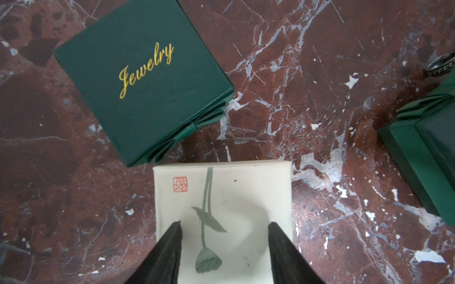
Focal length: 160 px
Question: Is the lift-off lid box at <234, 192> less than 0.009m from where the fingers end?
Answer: no

